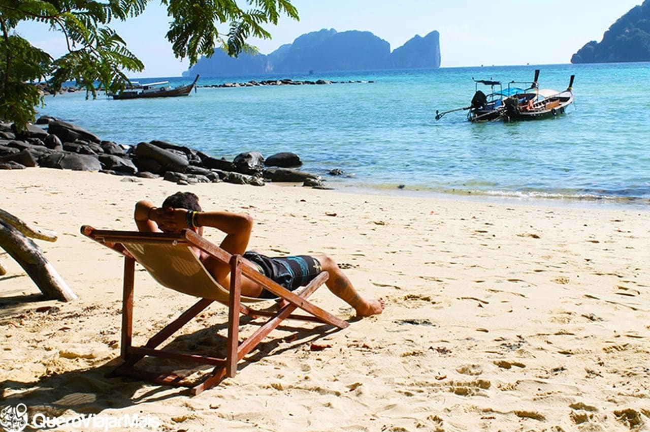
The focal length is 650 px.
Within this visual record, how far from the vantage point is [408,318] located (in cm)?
448

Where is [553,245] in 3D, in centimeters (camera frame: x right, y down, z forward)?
(245, 32, 695)

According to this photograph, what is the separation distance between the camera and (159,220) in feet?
11.7

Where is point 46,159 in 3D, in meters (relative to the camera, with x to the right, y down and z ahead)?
(-6.57, -1.33, 15.29)

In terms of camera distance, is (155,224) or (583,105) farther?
(583,105)

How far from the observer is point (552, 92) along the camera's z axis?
1382 inches

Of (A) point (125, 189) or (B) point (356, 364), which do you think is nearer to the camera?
(B) point (356, 364)

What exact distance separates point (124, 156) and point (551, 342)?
16.1m

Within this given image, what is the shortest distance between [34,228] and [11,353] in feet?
4.26

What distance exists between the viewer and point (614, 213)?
33.9 ft

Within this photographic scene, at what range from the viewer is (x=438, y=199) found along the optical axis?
1193 centimetres

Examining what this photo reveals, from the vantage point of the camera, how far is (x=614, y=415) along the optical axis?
2.99m

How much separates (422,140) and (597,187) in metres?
10.6

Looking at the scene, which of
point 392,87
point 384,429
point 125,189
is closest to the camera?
point 384,429

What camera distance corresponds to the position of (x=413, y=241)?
281 inches

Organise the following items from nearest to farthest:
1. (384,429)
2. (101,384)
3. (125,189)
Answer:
(384,429)
(101,384)
(125,189)

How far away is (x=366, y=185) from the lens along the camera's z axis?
1452 cm

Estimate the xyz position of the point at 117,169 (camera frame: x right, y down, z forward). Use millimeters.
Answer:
(-5215, -1165, 16219)

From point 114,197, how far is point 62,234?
324 centimetres

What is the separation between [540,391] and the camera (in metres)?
3.27

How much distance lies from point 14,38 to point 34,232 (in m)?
1.50

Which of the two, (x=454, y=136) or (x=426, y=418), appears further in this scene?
(x=454, y=136)

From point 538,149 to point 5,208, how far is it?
15.6 meters
